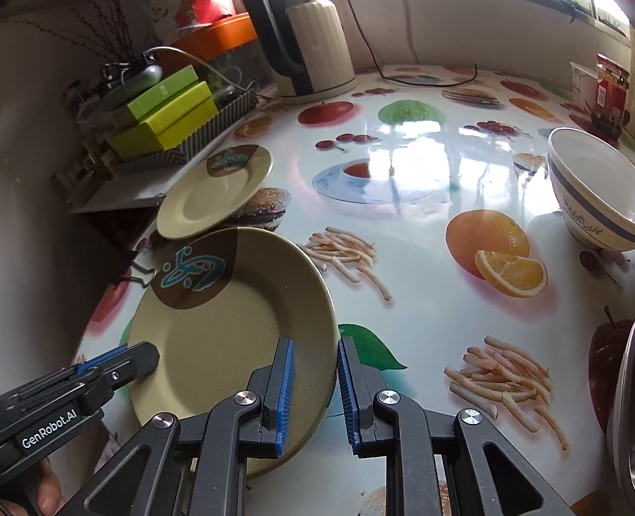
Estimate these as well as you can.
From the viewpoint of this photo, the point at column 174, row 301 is 166 millimeters away.
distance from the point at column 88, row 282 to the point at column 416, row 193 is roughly 1080 millimeters
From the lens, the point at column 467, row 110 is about 281 millimeters away.
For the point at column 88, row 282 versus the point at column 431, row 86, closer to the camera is the point at column 431, row 86.
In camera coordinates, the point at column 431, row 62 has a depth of 453 millimeters.
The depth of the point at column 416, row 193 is 207 millimeters.
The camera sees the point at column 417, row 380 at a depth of 124 millimeters.
